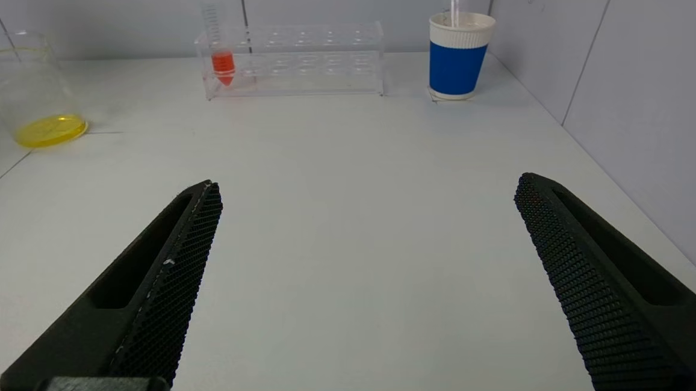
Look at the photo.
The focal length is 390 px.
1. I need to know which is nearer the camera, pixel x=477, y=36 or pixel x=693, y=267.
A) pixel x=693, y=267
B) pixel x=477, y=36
A
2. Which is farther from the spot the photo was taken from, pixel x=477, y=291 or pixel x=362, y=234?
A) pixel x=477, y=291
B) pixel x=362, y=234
B
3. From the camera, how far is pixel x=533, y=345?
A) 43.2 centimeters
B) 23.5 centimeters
B
